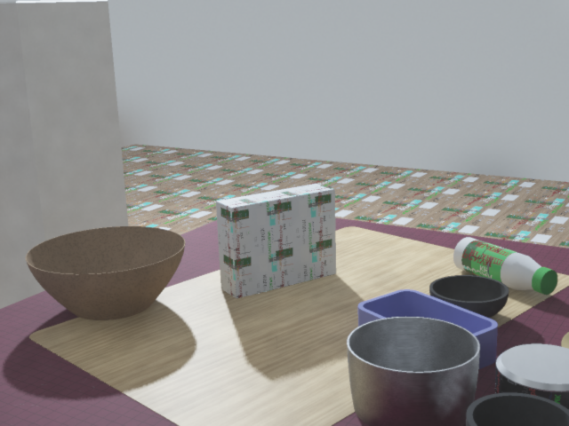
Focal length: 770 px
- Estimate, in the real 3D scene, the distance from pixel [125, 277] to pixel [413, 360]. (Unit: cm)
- 32 cm.
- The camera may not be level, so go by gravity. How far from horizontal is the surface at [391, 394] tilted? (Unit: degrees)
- 87°.
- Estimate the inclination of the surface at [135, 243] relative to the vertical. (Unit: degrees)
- 26°.
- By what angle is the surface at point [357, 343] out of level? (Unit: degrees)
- 88°.
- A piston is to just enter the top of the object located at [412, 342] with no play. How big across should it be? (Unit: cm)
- 11 cm.
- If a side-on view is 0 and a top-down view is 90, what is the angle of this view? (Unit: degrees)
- 15°.
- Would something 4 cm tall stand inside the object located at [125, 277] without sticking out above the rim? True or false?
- True.
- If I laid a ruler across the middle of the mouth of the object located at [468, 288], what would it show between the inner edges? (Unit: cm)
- 8 cm.
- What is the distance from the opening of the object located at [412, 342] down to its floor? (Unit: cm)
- 5 cm.
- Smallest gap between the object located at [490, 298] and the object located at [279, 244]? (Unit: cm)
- 16 cm.
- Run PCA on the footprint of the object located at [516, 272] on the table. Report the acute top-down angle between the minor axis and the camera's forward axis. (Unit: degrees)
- 58°.
